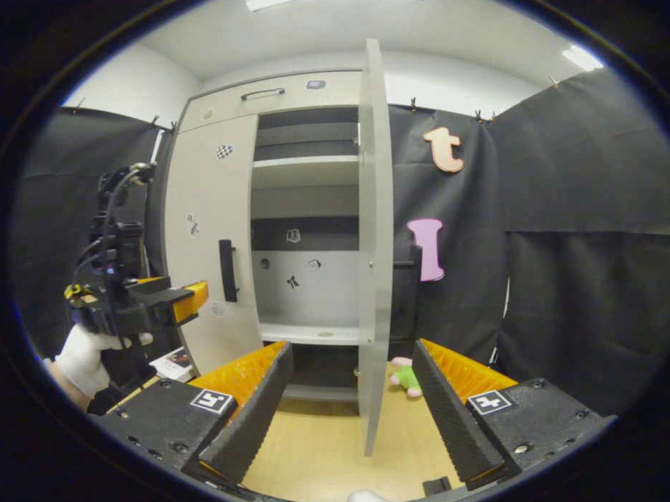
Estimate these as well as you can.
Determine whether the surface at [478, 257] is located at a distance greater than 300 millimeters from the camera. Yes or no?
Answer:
Yes
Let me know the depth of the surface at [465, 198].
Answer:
391 millimeters
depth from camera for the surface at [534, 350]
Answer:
287 millimeters
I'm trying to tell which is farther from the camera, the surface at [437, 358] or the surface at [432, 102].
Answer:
The surface at [432, 102]
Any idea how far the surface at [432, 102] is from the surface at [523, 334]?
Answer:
614 millimeters
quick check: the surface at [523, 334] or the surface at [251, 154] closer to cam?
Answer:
The surface at [251, 154]
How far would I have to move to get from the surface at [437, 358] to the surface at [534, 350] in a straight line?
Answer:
421 millimeters
